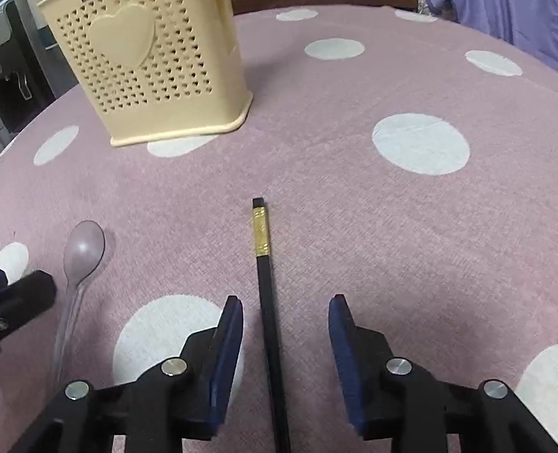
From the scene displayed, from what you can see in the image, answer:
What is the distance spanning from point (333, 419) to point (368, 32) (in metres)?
0.418

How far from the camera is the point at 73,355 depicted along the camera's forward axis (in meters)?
0.144

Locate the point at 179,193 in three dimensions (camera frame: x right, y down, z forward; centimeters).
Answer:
(-6.6, -2.2, 21.1)

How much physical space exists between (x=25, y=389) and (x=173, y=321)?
0.110 metres

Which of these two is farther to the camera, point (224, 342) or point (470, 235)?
point (470, 235)

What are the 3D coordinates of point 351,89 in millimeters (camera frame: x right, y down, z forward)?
(62, -118, 263)

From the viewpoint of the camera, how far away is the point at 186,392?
7.4 centimetres

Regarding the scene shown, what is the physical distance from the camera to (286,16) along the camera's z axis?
0.455m

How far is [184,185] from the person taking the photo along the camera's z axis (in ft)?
0.708

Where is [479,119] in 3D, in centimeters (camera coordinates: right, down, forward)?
(15.7, -8.4, 21.4)

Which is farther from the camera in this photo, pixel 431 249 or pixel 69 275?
pixel 69 275

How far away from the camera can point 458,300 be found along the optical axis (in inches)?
5.24

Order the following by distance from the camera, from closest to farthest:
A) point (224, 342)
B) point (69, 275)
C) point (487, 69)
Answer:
point (224, 342)
point (69, 275)
point (487, 69)

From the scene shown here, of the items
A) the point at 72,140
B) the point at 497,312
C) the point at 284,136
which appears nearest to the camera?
the point at 497,312

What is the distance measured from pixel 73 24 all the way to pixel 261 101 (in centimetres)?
17.4

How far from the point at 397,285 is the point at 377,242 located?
0.026 m

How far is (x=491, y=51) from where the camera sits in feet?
0.976

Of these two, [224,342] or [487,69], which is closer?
[224,342]

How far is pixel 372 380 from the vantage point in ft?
0.246

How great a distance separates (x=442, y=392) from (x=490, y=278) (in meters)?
0.096

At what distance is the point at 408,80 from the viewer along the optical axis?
0.263 metres

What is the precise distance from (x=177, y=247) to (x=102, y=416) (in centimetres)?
12.3

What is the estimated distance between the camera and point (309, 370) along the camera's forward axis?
12.7 cm
